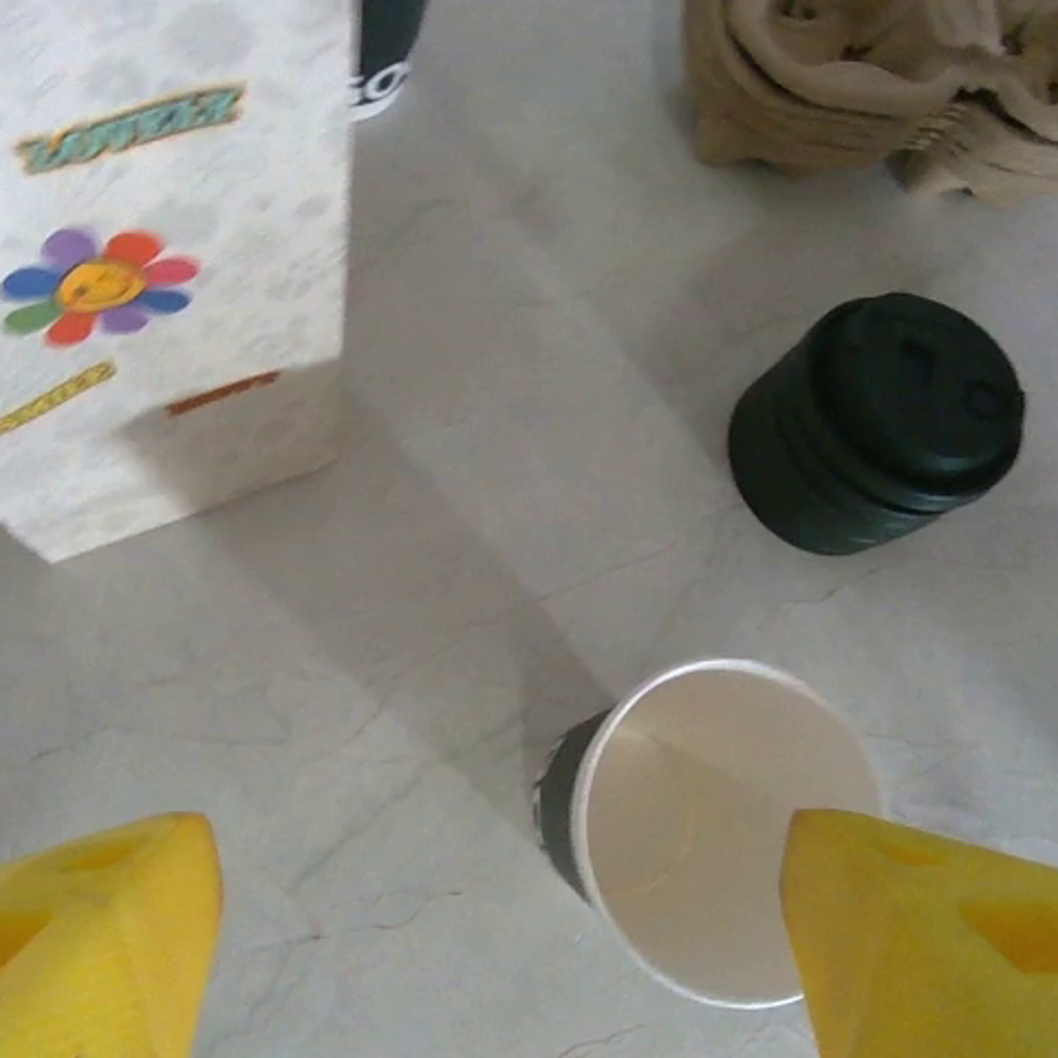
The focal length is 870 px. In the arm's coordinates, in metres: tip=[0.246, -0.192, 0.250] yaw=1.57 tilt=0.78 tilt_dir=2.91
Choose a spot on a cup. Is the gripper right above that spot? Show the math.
Cup: pixel (726, 827)
Going straight down, the gripper lands at: (350, 819)
Gap right in the image ≈ 0.129 m
Gap up in the image ≈ -0.003 m
Image right, in the arm's axes = (cos(yaw), sin(yaw)) = (cos(1.57), sin(1.57)) = (0.001, 1.000)
Image up, in the arm's axes = (-sin(yaw), cos(yaw)) = (-1.000, 0.001)
Move = gap right × image right + gap up × image up = 0.129 × (0.001, 1.000) + (-0.003) × (-1.000, 0.001) = (0.003, 0.129) m
Target = tip + move = (0.246, -0.192) + (0.003, 0.129) = (0.249, -0.063) m
Length of the move = √(0.003² + 0.129²) = 0.129 m
Lined up (within 0.02 m)? 0.129 ≥ 0.02, so no
